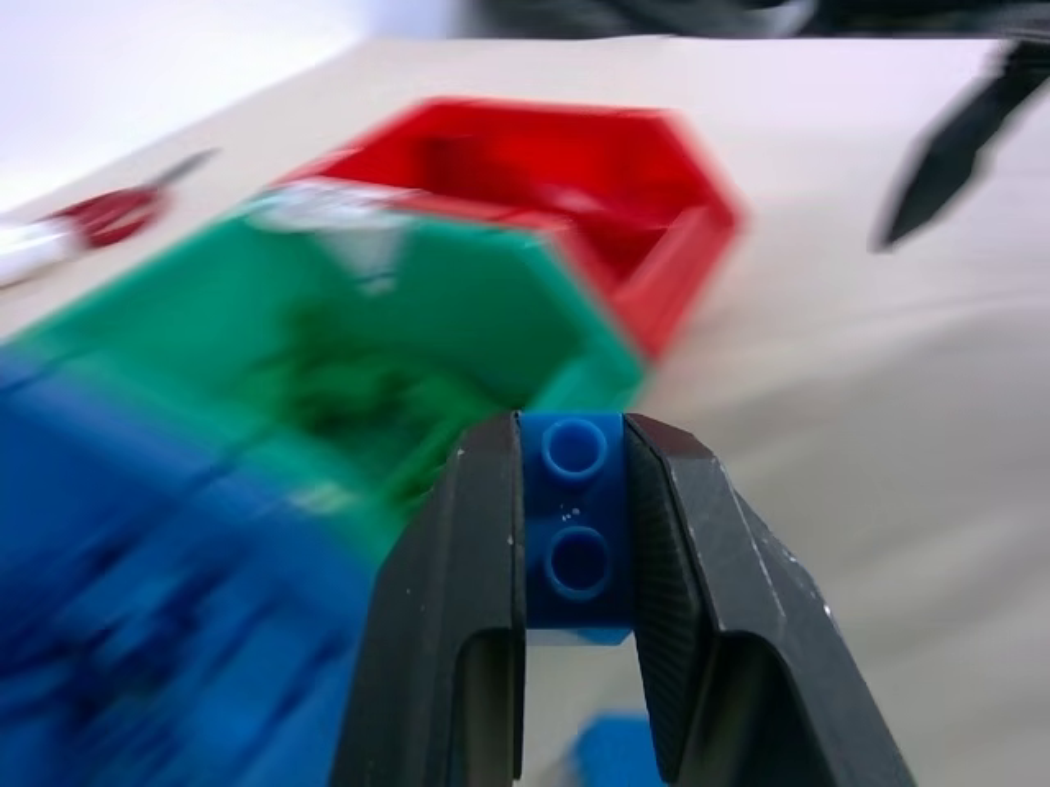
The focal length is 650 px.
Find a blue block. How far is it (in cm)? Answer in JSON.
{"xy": [578, 536], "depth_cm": 8.1}
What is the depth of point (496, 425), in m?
0.087
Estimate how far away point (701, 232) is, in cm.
29.4
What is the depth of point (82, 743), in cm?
18.8
